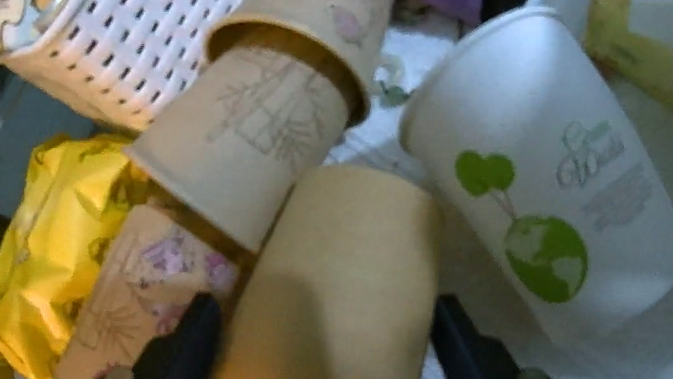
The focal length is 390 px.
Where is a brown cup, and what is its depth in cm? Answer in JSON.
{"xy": [317, 374], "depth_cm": 8.1}
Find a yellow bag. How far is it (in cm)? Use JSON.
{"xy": [82, 186], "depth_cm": 14.1}
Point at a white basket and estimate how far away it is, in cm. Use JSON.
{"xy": [125, 42], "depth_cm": 12.1}
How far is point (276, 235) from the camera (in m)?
0.113
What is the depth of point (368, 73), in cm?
13.3
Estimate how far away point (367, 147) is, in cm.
16.5
